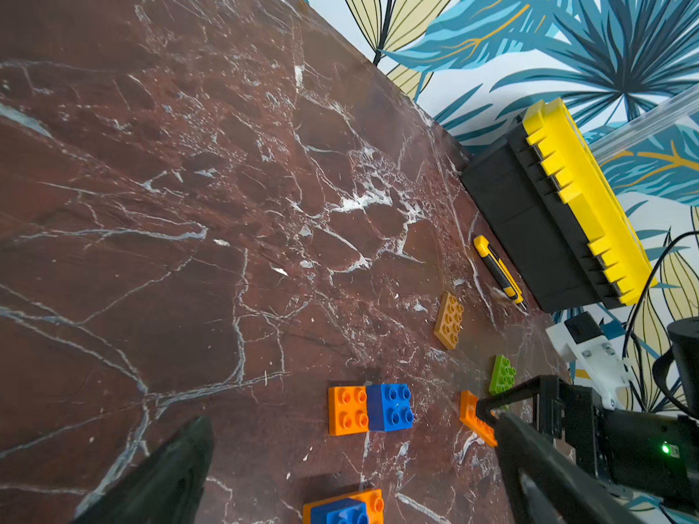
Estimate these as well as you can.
Operator: Check whether pixel [230, 63] lies at a greater depth than pixel [415, 155].
1. Yes
2. No
Robot: 2
Operator: What depth would a depth sensor at the camera report for pixel [439, 24]?
1. 0.79 meters
2. 0.48 meters
3. 0.30 meters
Robot: 2
Operator: Compute the depth difference, pixel [455, 384] minus pixel [248, 301].
1. 0.06 meters
2. 0.24 meters
3. 0.12 meters
4. 0.03 meters
Robot: 3
Operator: How far back from the lens is pixel [226, 325]?
1. 0.20 meters
2. 0.39 meters
Robot: 1
Operator: distance camera pixel [229, 216]
1. 0.50 meters
2. 0.05 meters
3. 0.11 meters
4. 0.23 meters
Robot: 4
Operator: Measure pixel [455, 384] to pixel [230, 63], straight line.
1. 3.04 meters
2. 1.55 meters
3. 0.79 meters
4. 0.41 meters
Robot: 4
